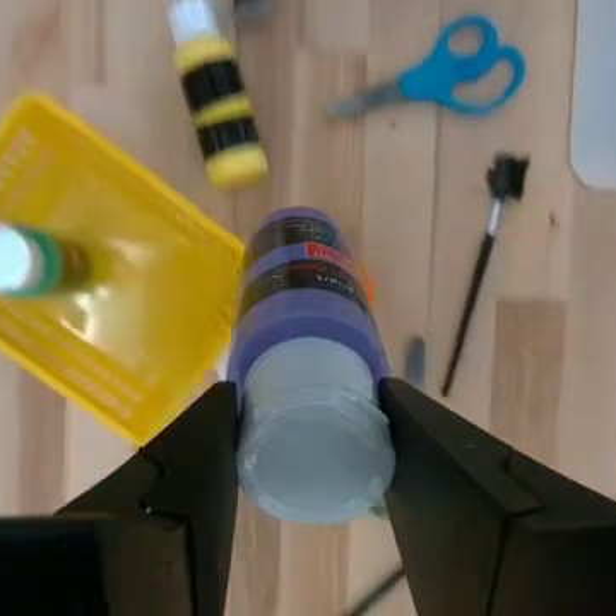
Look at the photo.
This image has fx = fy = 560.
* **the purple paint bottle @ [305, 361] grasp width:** 30 millimeters
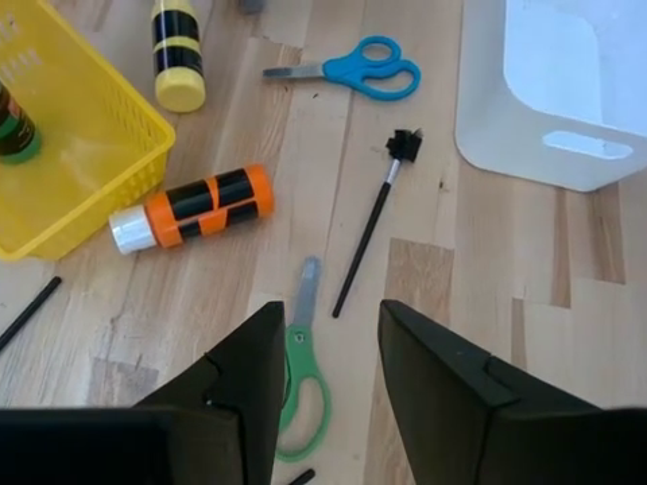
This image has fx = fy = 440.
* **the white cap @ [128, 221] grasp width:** 22 millimeters
